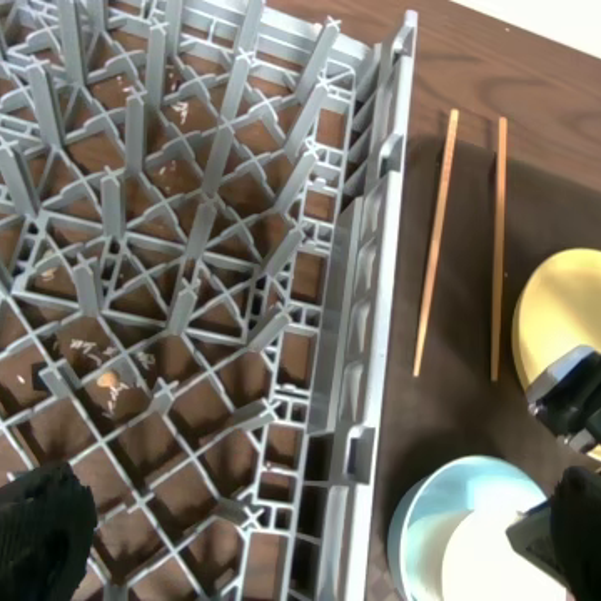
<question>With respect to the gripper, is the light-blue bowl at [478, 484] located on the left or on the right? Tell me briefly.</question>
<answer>Right for the light-blue bowl at [478, 484].</answer>
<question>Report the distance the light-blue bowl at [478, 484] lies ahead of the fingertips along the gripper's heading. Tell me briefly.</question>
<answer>20.0 centimeters in the pointing direction.</answer>
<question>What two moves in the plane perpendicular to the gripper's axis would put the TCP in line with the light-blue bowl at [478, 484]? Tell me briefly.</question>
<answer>It's 10.7 centimeters to the right and 19.8 centimeters down.</answer>
